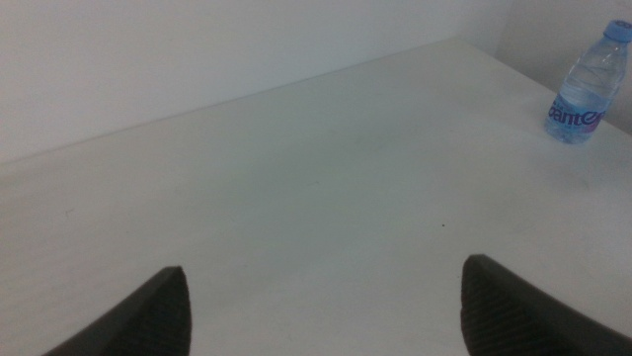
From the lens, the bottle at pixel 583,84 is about 22.5 inches away.
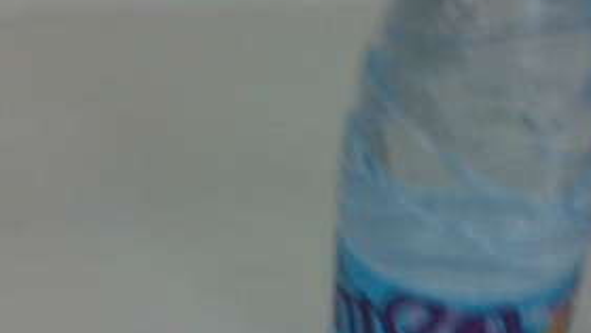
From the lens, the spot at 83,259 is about 13.5 inches away.
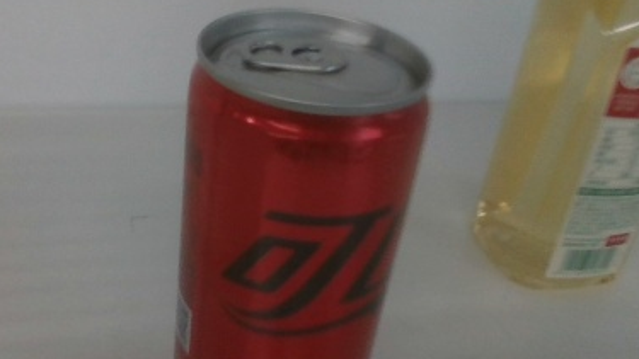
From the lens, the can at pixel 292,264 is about 6.8 inches away.
